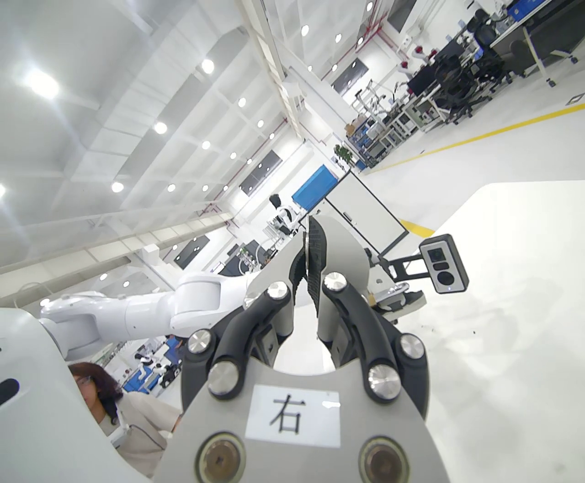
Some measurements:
Q: Tell which is farther away: pixel (223, 161) or pixel (417, 397).
[A] pixel (223, 161)
[B] pixel (417, 397)
A: A
Q: So how far away from us is pixel (411, 364) in this picture?
[A] 11.5 cm
[B] 6.6 cm
[C] 20.3 cm
A: B
Q: When you look at this photo, can you tell me which of the two, pixel (530, 192) or pixel (460, 390), is positioned farther away from the camera that took it?
[A] pixel (460, 390)
[B] pixel (530, 192)
A: B
Q: What's the distance to pixel (155, 105) from the camera position?
[A] 309.7 cm
[B] 677.8 cm
A: A
Q: Depth reading at pixel (99, 230)?
[A] 233.6 cm
[B] 418.9 cm
A: B
Q: Distance from pixel (460, 390) to pixel (99, 230)?
[A] 1161.9 cm
[B] 574.2 cm
A: B
Q: Roughly how far is pixel (530, 192) from pixel (411, 364) in the actual scene?
[A] 52.7 cm
[B] 30.5 cm
[C] 17.7 cm
[D] 10.2 cm
A: A
Q: Based on this photo, what's the distance between pixel (417, 397) and pixel (155, 105)?
[A] 908.0 cm
[B] 419.2 cm
A: B
